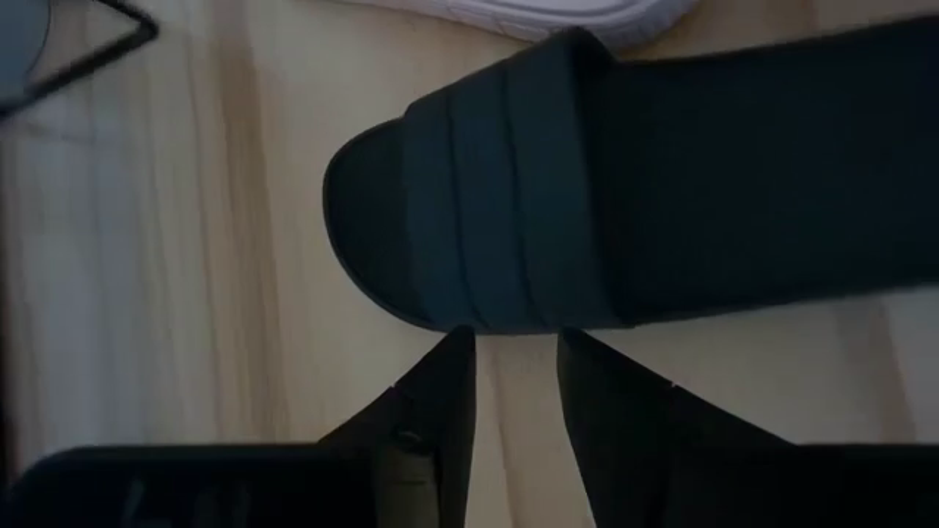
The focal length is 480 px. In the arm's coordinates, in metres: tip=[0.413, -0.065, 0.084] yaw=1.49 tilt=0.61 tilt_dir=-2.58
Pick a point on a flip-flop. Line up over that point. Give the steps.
Flip-flop: at (589, 192)
Spot straight below the gripper: (584, 342)
Offset right in the picture ≈ 0.015 m
Offset up in the picture ≈ 0.041 m
Picture right, in the arm's axes = (cos(yaw), sin(yaw)) = (cos(1.49), sin(1.49)) = (0.081, 0.997)
Picture up, in the arm's axes = (-sin(yaw), cos(yaw)) = (-0.997, 0.081)
Move = offset right × picture right + offset up × picture up = 0.015 × (0.081, 0.997) + 0.041 × (-0.997, 0.081) = (-0.040, 0.018) m
Target = tip + move = (0.413, -0.065) + (-0.040, 0.018) = (0.373, -0.047) m
Distance to move = √((-0.040)² + 0.018²) = 0.044 m
Lined up to begin with (within 0.02 m)? 0.044 ≥ 0.02, so no
